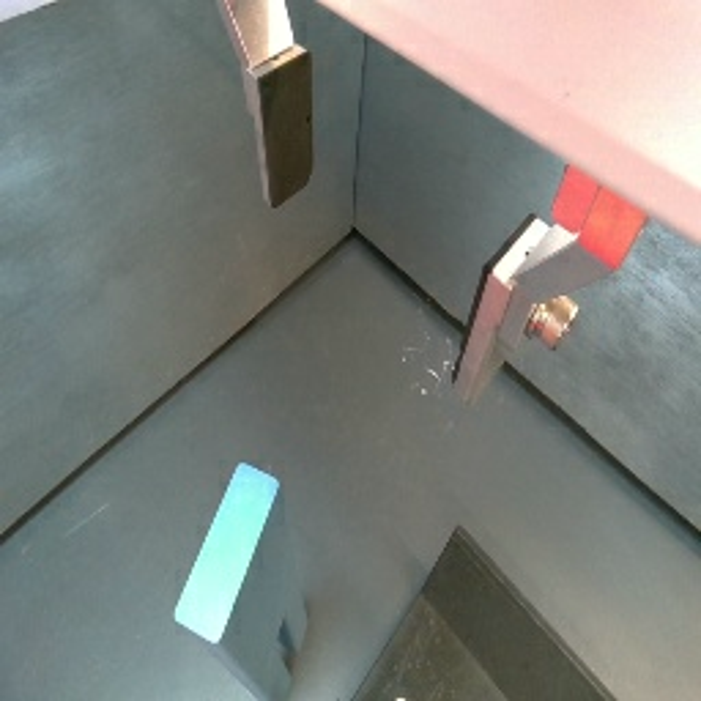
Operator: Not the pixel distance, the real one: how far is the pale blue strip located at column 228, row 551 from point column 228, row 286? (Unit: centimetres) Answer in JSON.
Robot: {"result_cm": 24.8}
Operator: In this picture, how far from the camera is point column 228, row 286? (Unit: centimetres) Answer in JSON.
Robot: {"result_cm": 35.4}
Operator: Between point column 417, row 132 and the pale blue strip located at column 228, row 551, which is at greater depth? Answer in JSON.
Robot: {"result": "point column 417, row 132"}
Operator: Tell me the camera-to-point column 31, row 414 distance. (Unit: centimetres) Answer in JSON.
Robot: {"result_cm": 28.5}
